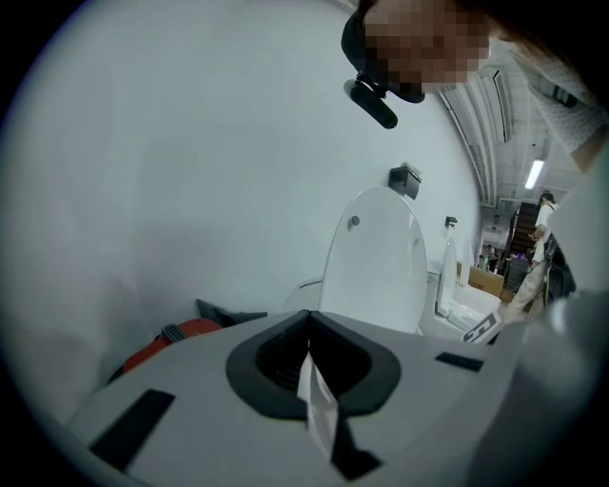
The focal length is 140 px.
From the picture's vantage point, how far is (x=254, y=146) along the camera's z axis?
41.2 centimetres

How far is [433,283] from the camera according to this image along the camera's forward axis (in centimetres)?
59.5

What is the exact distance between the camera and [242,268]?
0.474 metres

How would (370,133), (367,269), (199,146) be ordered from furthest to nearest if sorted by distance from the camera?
(370,133)
(199,146)
(367,269)

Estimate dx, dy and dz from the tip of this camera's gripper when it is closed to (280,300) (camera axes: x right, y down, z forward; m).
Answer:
(-0.111, 0.180, 0.443)

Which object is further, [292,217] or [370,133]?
[370,133]

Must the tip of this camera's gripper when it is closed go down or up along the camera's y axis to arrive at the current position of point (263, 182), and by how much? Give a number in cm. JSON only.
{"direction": "up", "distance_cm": 25.7}

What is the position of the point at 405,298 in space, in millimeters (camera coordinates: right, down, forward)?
(256, 143, 311)

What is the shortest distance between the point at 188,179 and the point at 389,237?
1.883 ft

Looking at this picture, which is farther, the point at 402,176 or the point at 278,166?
the point at 402,176

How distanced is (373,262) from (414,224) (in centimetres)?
19.3

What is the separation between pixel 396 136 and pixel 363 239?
33.87 inches

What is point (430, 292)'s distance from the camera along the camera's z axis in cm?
60.1

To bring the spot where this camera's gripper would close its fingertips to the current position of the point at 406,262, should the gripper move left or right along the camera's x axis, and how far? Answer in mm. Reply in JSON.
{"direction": "right", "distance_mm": 239}

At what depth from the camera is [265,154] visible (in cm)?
43.2

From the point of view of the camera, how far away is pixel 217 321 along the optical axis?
0.365m

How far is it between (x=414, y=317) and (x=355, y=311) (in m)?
0.261

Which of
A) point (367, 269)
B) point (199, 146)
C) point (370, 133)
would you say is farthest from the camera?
point (370, 133)

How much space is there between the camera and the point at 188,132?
31.0cm

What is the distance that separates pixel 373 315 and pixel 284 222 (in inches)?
15.62

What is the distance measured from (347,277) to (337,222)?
0.418 meters

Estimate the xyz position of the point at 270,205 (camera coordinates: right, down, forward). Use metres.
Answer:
(-0.120, -0.126, 0.477)

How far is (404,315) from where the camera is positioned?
0.310 meters

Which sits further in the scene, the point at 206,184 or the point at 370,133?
the point at 370,133

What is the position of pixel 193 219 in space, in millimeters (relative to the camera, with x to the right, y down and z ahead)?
(-356, -74, 385)

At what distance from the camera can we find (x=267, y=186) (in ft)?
1.512

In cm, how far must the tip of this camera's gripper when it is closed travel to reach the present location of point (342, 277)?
10.2
